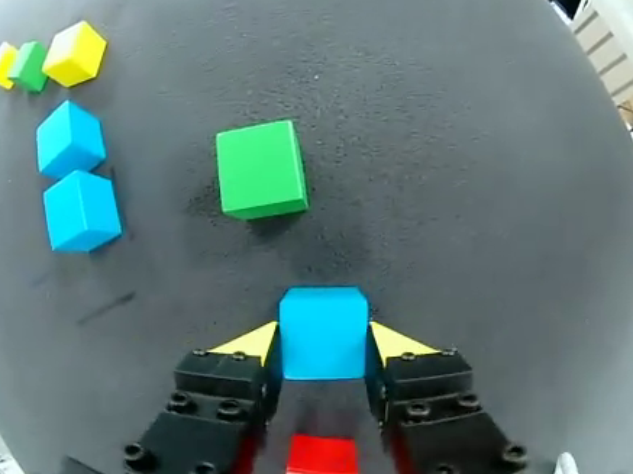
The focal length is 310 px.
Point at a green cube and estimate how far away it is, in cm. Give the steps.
Position in the image: (261, 167)
Endpoints: (217, 178), (303, 164)
Span in the image = sqrt((303 - 217)^2 + (178 - 164)^2) = 87 px
Real span ≈ 3.1 cm
Depth = focal length * real span / span in the image = 310 * 3.1 / 87 = 11.0 cm
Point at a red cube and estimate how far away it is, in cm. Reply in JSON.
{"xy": [319, 473], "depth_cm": 9.1}
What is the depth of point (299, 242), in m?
0.132
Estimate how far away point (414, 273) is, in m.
0.130
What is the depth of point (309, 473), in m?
0.092
